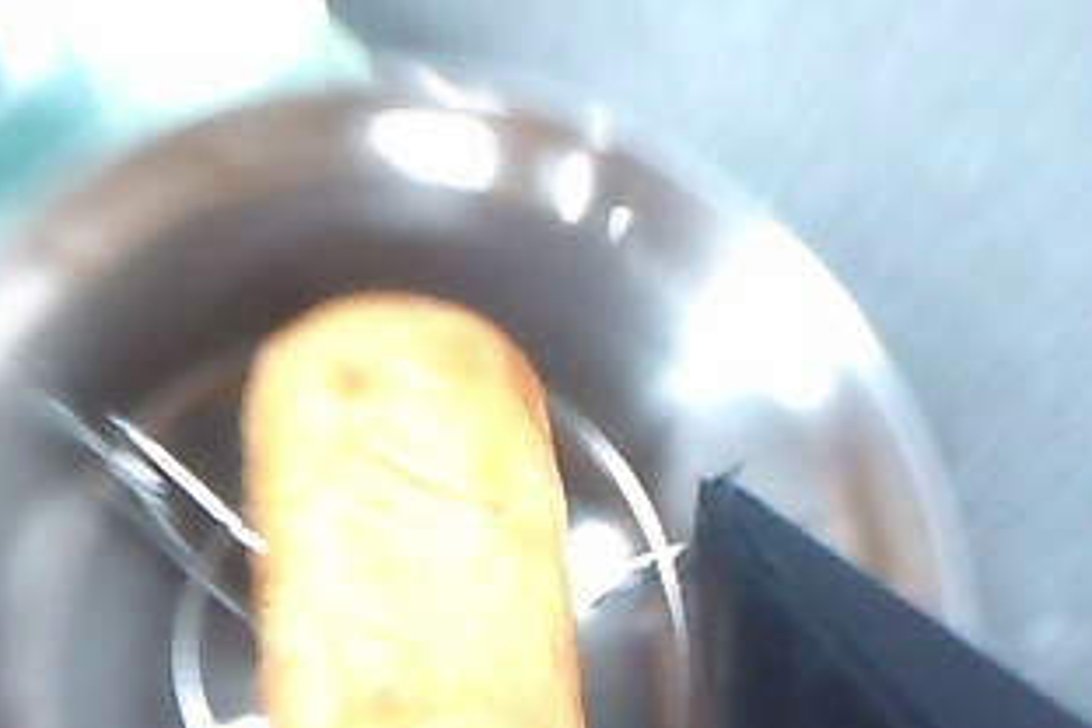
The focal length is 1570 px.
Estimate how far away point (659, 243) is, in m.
0.238
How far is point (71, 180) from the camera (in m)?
0.226
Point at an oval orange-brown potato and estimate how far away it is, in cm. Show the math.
Pixel: (404, 617)
Edge pixels: (256, 629), (574, 607)
Span in pixels = √((574 − 256)² + (629 − 607)²) = 319 px
True span ≈ 4.6 cm
Distance = focal length × true span ÷ span in pixels = 1570 × 4.6 ÷ 319 = 22.6 cm
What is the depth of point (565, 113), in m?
0.243
